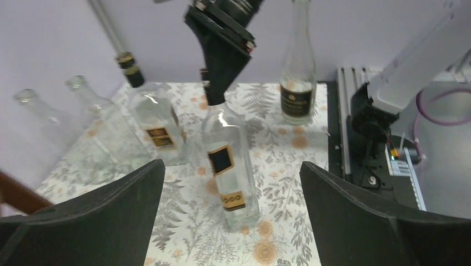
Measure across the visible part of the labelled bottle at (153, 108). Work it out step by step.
Actual span ≈ 8.1 cm
Opposite edges: (136, 120), (170, 97)
Span in the image = √((170 − 136)² + (120 − 97)²) = 41 px
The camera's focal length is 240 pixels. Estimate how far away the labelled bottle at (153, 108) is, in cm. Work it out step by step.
Distance from the camera = focal length × actual span ÷ span in the image = 240 × 8.1 ÷ 41 = 47.4 cm
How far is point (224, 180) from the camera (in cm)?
38.5
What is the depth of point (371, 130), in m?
0.427
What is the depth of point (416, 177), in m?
0.466
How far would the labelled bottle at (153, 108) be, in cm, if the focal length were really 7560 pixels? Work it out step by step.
Distance from the camera = focal length × actual span ÷ span in the image = 7560 × 8.1 ÷ 41 = 1493.6 cm
